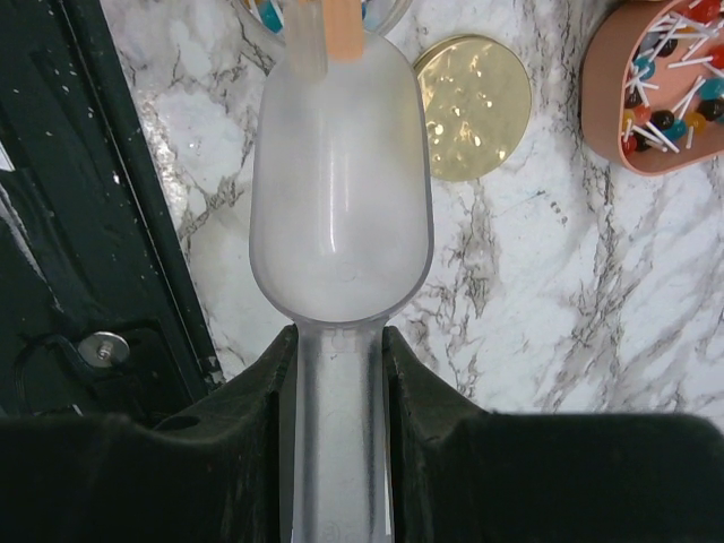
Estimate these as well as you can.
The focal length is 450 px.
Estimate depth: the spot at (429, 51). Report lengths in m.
0.251m
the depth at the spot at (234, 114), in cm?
24.5cm
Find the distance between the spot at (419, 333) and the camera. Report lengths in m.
0.362m
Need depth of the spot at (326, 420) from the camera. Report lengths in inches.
4.8in
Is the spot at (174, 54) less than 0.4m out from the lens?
Yep
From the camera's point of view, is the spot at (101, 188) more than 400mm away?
Nope
